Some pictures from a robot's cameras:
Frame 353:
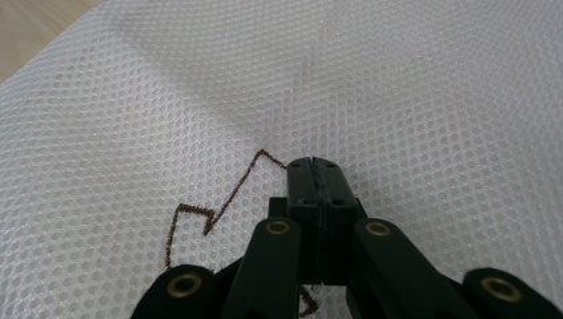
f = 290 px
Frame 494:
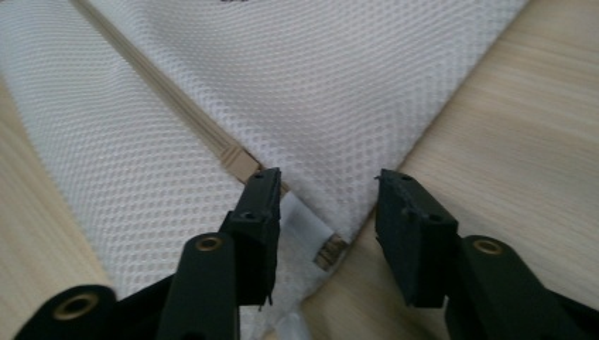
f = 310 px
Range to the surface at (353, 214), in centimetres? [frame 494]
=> The range from the camera to the surface at (353, 214) is 9.7 cm.
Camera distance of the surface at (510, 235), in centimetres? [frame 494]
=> Along the camera's viewing axis, the surface at (510, 235) is 10.1 cm out.
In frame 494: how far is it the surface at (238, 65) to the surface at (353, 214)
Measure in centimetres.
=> The estimated distance from the surface at (353, 214) to the surface at (238, 65) is 9.8 cm.
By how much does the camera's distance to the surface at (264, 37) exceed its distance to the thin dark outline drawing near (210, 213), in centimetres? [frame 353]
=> Measured from the camera, the surface at (264, 37) sits behind the thin dark outline drawing near (210, 213) by 2.6 cm.
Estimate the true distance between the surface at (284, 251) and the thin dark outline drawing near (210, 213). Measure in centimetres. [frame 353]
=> Going straight from the surface at (284, 251) to the thin dark outline drawing near (210, 213) covers 7.4 cm.
